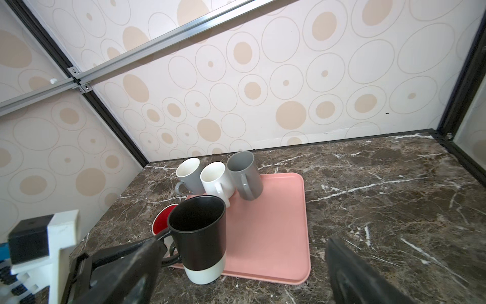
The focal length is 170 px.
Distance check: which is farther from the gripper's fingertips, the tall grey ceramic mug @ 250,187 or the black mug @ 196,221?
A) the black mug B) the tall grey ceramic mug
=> B
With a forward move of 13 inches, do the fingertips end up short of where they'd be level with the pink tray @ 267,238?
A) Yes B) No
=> B
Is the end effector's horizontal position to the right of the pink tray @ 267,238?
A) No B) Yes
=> A
